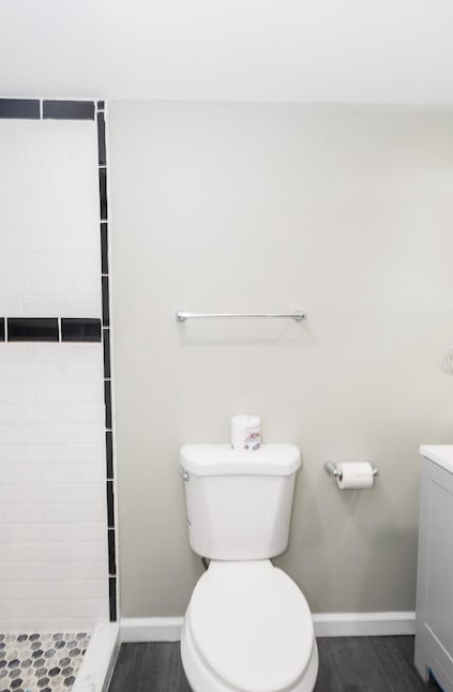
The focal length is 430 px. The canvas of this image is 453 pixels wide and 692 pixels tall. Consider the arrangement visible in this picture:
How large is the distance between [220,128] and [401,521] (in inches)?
66.6

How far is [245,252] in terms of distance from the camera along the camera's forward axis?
5.35ft

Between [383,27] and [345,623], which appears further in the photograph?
[345,623]

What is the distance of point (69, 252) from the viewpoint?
161 centimetres

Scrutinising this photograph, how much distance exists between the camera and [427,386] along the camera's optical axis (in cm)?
170

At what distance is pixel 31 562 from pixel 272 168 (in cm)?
180

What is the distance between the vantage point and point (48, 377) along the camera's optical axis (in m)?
1.64

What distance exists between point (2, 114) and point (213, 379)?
124cm

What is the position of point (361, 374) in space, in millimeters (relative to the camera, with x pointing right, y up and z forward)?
(528, -113, 1686)

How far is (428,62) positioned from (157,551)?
1992 mm

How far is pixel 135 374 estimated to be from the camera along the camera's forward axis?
1.65m

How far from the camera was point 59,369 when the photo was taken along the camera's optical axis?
64.5 inches

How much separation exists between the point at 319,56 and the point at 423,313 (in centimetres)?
97

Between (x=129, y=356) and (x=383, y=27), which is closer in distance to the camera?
(x=383, y=27)

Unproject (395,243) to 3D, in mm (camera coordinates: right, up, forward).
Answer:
(648, 391, 1654)

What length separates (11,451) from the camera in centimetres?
165

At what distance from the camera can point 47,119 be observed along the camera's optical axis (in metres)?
1.56

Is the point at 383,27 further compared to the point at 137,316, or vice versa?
the point at 137,316

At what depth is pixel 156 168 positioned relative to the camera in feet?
5.23

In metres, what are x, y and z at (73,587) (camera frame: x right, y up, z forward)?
(-0.61, -0.97, 1.69)

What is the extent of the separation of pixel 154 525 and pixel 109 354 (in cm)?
70
